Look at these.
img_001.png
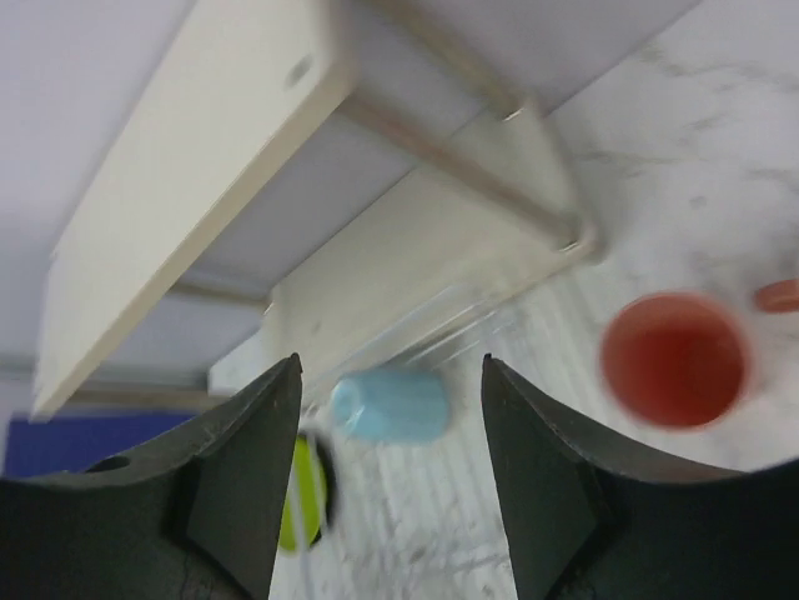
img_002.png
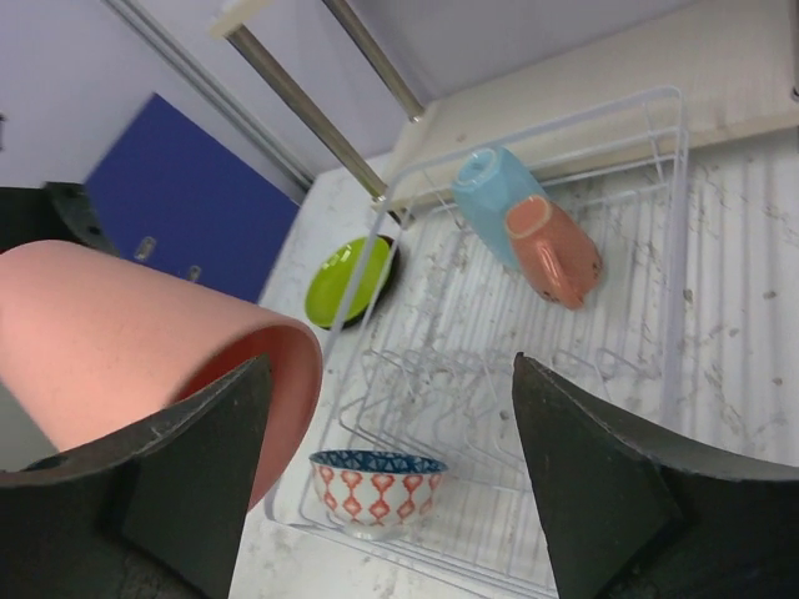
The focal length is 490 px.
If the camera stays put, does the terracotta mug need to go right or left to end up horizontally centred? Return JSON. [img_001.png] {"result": "left"}
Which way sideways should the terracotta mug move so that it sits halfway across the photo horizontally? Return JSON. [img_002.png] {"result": "left"}
